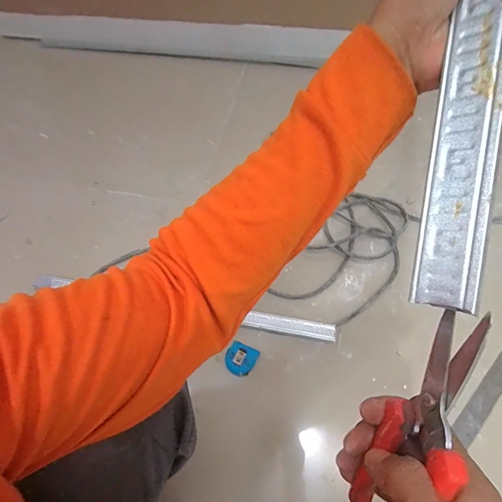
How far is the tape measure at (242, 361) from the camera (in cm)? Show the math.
Endpoints: (246, 345), (233, 375)
True size: about 6.5 cm
Size in pixels = sqrt((246 - 233)^2 + (375 - 345)^2) = 33 px
Focal length: about 330 px
Depth = focal length * true size / size in pixels = 330 * 6.5 / 33 = 65.0 cm
